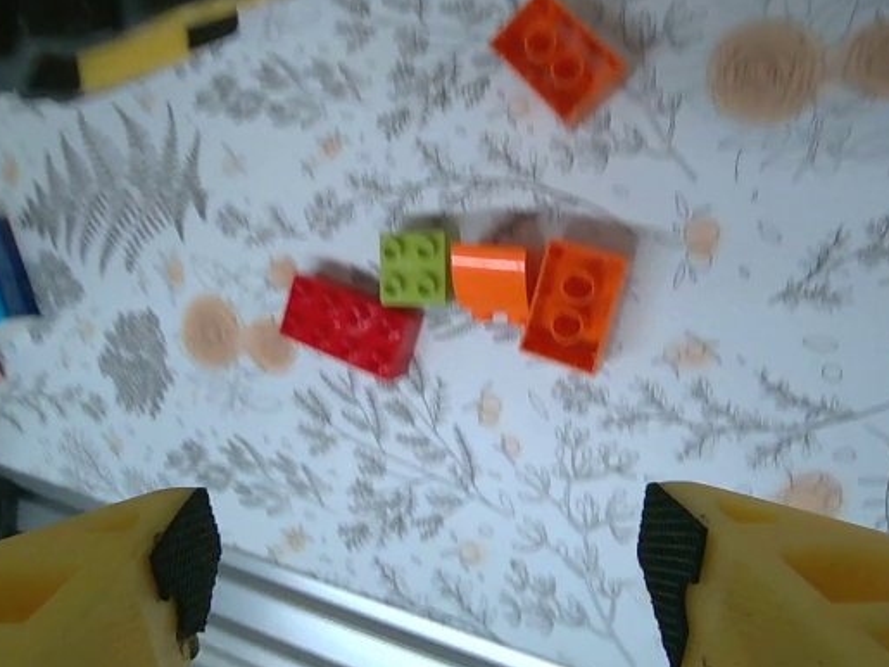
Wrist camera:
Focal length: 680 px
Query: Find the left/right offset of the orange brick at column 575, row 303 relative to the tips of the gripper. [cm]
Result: Right by 6.1 cm.
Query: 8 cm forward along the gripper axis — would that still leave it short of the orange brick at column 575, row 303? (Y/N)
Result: Y.
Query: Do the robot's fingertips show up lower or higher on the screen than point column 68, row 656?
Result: Higher.
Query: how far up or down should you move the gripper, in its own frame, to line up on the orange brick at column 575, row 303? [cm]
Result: Down by 5.6 cm.
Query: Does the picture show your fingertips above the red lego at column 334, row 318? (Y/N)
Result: N.
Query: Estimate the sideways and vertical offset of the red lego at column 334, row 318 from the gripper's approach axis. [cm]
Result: Left by 4.0 cm, down by 8.6 cm.
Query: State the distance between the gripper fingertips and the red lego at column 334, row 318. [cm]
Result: 22.4 cm.
